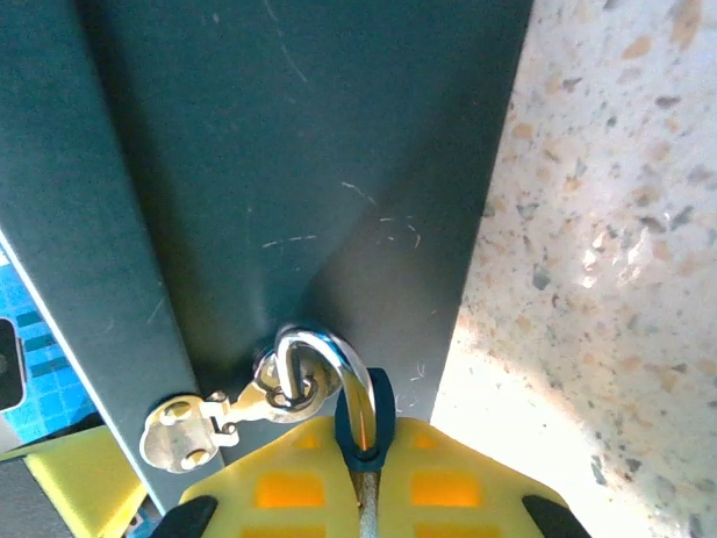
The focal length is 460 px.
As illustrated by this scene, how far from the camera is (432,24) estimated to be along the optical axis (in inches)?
2.45

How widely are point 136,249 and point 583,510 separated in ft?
0.306

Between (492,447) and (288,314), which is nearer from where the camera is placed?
(288,314)

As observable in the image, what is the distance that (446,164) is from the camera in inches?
3.03

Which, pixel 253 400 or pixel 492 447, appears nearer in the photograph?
pixel 253 400

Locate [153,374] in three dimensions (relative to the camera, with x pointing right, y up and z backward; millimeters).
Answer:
(-34, -18, -75)

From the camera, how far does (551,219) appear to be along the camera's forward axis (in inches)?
2.97

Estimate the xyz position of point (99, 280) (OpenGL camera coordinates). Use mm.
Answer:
(-35, -2, -62)

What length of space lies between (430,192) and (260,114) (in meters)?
0.033

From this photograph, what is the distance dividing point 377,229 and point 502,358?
4.3 cm

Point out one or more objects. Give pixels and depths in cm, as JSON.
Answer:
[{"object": "small hasp", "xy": [180, 432], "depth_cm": 8.1}, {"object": "padlock", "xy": [331, 351], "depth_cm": 7.5}]

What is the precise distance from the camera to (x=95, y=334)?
6.6 cm

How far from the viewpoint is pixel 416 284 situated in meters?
0.092

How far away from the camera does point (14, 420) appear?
69.9 cm

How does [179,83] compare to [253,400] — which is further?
[253,400]

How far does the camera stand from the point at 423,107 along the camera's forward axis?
0.226 feet

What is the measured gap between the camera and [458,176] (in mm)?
80

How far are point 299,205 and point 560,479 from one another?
76 mm
